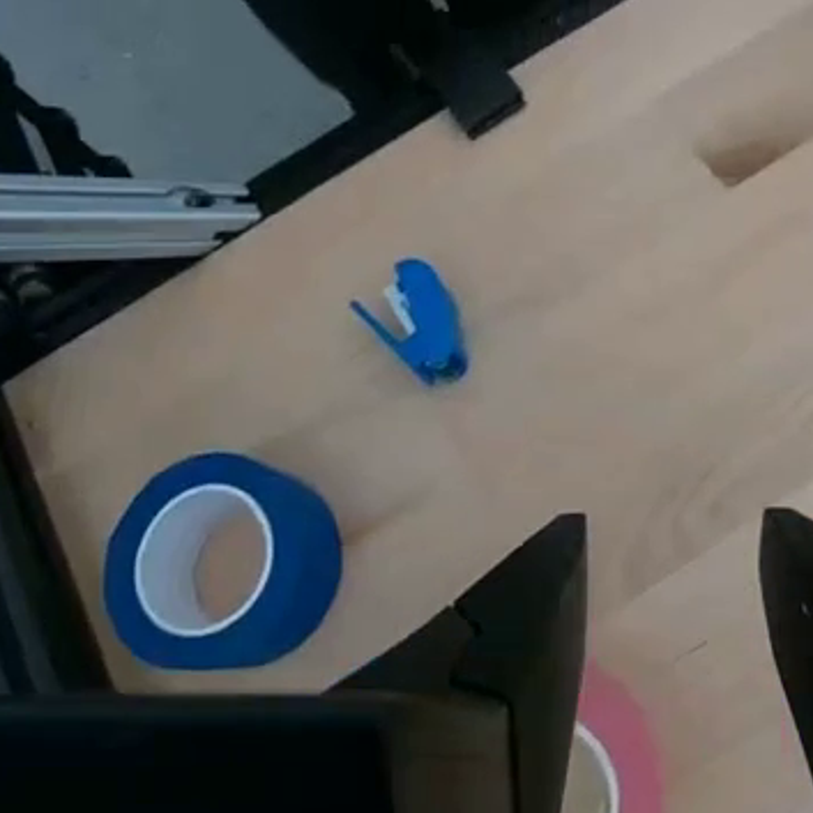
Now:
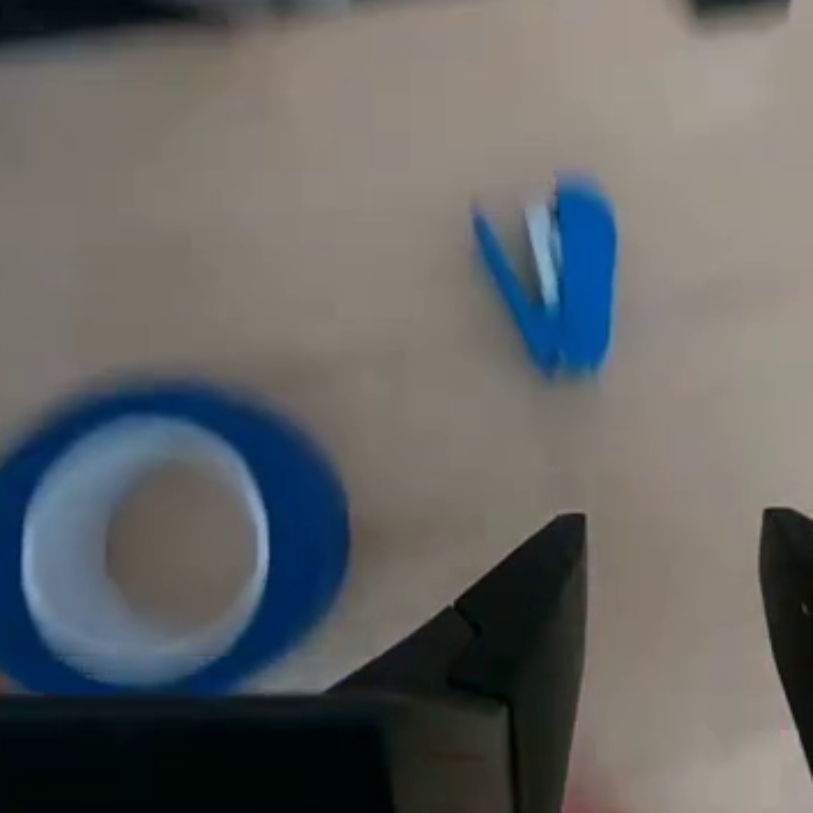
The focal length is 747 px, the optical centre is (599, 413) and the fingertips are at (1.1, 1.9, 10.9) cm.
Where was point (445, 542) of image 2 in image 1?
[400, 520]
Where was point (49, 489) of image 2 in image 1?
[147, 546]
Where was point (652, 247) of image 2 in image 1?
[482, 282]
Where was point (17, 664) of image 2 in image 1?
[146, 654]
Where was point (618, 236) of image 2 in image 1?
[443, 281]
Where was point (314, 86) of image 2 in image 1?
[248, 274]
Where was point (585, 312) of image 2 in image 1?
[434, 333]
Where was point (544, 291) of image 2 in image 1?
[404, 330]
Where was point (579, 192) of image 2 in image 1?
[409, 264]
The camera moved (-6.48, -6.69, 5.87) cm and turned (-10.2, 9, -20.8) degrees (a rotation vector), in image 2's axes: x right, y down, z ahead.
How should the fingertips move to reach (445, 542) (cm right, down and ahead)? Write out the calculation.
In image 1: (400, 520)
Lens distortion: small
With the camera's turn undone = (400, 520) rotated by (10.2, -9, 20.8) degrees = (268, 287)
Parallax in y = 287 - 542 = -255 px
Pixels from centre = 287 - 413 = -126 px
Depth = (focal length · move down - pixels from centre · move ahead) / parallax = (747 · (-6.69) - (-126) · 5.87) / (-255) = (-4997.43 - (-739.62)) / (-255) = -4257.81 / (-255) = 16.7 cm
Right of the camera = (x - centre x) · depth / focal length = (445 - 599) · 16.7 / 747 = -3.4 cm
Down from the camera = (y - centre y) · depth / focal length = (542 - 413) · 16.7 / 747 = 2.9 cm
Offset = (right, down, depth) - fingertips = (-3.4, 2.9, 16.7) - (1.1, 1.9, 10.9) = (-4.5, 1.0, 5.8) cm
Between the fingers? no
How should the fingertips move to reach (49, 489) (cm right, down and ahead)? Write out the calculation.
In image 1: (147, 546)
Lens distortion: small
With the camera's turn undone = (147, 546) rotated by (10.2, -9, 20.8) degrees = (-28, 210)
Parallax in y = 210 - 489 = -279 px
Pixels from centre = 210 - 413 = -203 px
Depth = (focal length · move down - pixels from centre · move ahead) / parallax = (747 · (-6.69) - (-203) · 5.87) / (-279) = (-4997.43 - (-1191.61)) / (-279) = -3805.82 / (-279) = 13.6 cm
Right of the camera = (x - centre x) · depth / focal length = (49 - 599) · 13.6 / 747 = -10.0 cm
Down from the camera = (y - centre y) · depth / focal length = (489 - 413) · 13.6 / 747 = 1.4 cm
Offset = (right, down, depth) - fingertips = (-10.0, 1.4, 13.6) - (1.1, 1.9, 10.9) = (-11.1, -0.5, 2.7) cm
Between the fingers? no
